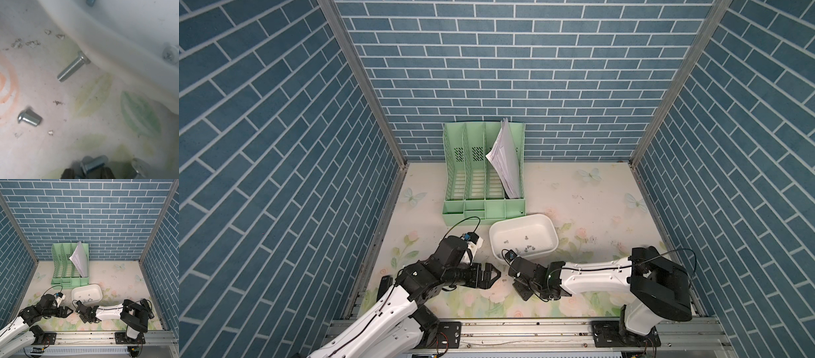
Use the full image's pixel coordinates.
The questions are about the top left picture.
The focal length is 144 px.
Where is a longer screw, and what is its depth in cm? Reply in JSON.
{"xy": [73, 66], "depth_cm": 10.0}
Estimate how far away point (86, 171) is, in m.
0.097
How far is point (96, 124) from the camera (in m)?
0.100
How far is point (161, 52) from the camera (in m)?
0.099
